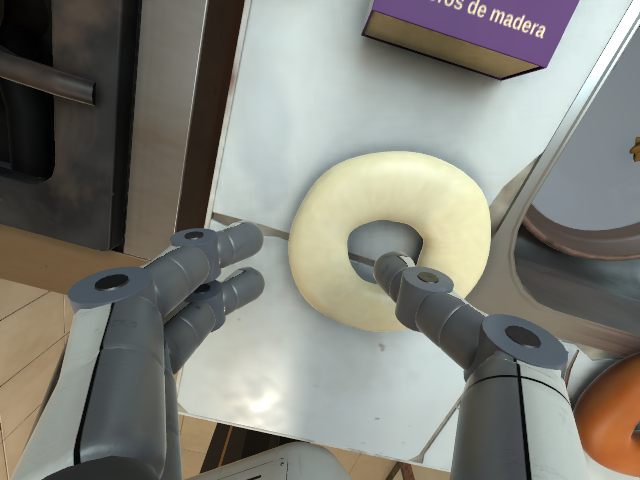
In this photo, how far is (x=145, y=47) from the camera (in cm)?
12.9

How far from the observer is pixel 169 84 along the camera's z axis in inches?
5.31

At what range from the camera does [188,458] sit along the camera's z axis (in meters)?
1.582

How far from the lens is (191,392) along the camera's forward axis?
19.6 centimetres

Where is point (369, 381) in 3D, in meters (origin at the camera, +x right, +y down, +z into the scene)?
(0.034, 0.098, 0.192)

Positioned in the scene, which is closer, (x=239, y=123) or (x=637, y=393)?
(x=239, y=123)

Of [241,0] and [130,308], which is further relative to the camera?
[241,0]

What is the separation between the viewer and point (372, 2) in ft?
0.324

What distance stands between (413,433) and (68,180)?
0.911 ft

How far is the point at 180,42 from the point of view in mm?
129

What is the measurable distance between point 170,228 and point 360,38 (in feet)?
0.456

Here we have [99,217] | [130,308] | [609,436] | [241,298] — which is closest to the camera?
[130,308]

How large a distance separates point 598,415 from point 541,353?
18.4 centimetres

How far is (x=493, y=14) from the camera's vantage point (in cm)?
9.5

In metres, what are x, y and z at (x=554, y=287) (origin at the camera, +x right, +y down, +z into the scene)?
(0.179, 0.036, 0.211)

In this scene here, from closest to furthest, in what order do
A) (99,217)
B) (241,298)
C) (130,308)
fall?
(130,308)
(241,298)
(99,217)

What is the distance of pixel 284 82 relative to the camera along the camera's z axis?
0.126 metres

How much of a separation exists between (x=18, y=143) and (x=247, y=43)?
0.186 meters

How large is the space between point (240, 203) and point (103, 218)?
0.249 feet

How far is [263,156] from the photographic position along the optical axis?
0.138m

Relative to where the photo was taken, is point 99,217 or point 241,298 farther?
point 99,217

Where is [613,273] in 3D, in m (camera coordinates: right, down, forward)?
(0.323, 0.037, 0.304)
